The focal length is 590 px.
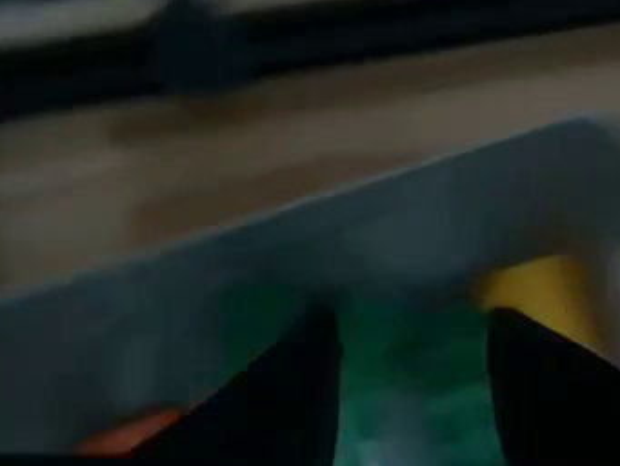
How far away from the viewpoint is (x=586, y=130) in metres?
0.145

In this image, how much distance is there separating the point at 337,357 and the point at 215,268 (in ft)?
0.314

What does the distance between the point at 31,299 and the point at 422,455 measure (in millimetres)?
144

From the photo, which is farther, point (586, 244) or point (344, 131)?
point (344, 131)

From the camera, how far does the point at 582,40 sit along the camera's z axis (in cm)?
23.0

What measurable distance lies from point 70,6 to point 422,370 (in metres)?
0.179

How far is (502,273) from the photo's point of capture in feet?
0.630

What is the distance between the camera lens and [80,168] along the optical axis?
0.729 ft

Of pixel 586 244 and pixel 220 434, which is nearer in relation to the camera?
pixel 220 434

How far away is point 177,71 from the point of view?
19.7cm

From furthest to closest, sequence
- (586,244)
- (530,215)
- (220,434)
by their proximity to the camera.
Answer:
(530,215)
(586,244)
(220,434)

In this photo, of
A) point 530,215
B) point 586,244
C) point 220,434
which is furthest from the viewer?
point 530,215

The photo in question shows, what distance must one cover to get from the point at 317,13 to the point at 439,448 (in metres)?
0.159

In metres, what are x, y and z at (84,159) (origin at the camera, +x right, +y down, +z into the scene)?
(-0.081, -0.027, 0.223)

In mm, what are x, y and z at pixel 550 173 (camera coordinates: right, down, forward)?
(75, -18, 177)

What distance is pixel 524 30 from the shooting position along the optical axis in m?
0.223

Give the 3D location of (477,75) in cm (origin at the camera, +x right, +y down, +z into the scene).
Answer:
(6.6, -6.2, 22.8)

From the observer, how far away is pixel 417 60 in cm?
22.8

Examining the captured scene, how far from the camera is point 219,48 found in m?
0.198

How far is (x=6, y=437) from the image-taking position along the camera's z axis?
175mm

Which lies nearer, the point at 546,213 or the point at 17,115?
the point at 546,213

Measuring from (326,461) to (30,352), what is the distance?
0.127 metres

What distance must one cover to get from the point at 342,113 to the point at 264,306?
0.275ft
